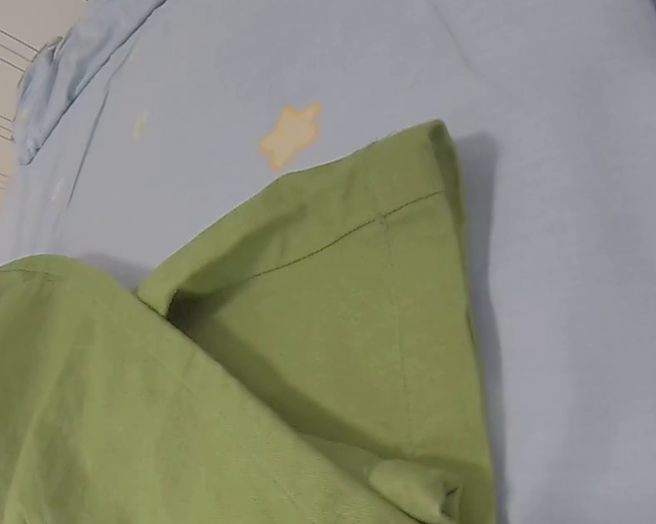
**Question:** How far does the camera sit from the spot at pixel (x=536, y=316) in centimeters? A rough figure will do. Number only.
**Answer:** 9

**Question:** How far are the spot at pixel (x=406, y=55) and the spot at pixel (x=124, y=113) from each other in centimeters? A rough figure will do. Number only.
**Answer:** 34

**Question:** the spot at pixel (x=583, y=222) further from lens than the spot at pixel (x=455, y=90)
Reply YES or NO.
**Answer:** NO

